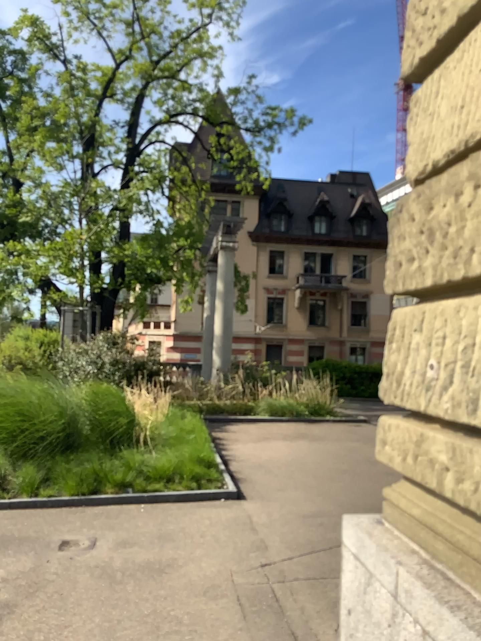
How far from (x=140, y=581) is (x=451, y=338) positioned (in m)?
2.63

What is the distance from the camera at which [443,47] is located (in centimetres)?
213

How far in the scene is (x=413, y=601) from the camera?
184cm

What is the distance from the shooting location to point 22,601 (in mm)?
3156

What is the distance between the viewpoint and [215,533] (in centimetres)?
428

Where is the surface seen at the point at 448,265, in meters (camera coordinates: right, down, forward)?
(0.79, -0.18, 2.01)

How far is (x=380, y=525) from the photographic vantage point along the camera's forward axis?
233 cm

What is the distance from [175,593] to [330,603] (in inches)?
37.4

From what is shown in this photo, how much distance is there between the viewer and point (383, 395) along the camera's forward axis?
2389mm

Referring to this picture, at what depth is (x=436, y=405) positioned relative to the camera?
6.56 feet

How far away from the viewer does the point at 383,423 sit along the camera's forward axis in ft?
7.58

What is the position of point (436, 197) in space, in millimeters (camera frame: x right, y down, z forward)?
(754, -445, 2041)

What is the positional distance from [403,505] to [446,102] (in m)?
1.64

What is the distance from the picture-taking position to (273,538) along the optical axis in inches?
162

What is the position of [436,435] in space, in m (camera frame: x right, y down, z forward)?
(0.73, 0.46, 1.98)
